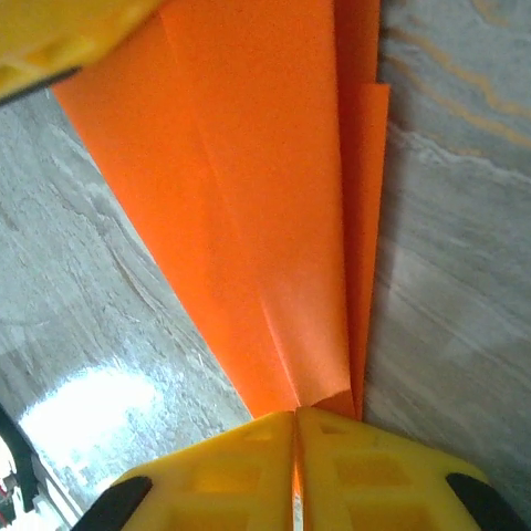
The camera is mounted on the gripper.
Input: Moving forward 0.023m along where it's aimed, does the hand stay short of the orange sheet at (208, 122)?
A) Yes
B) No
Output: B
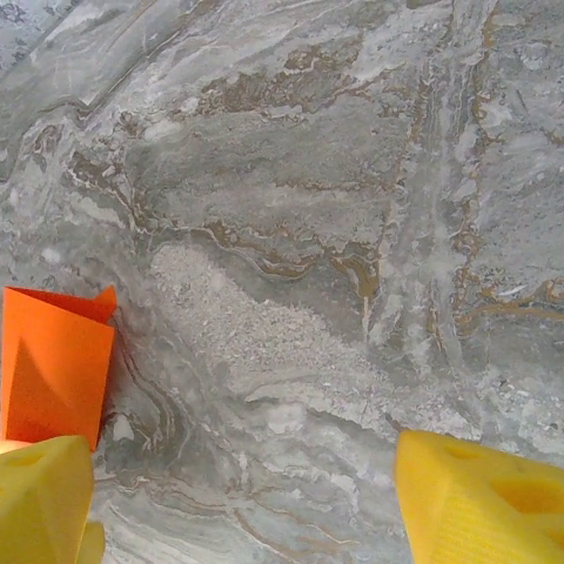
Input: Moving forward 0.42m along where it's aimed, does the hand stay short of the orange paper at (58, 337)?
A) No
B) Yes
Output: A
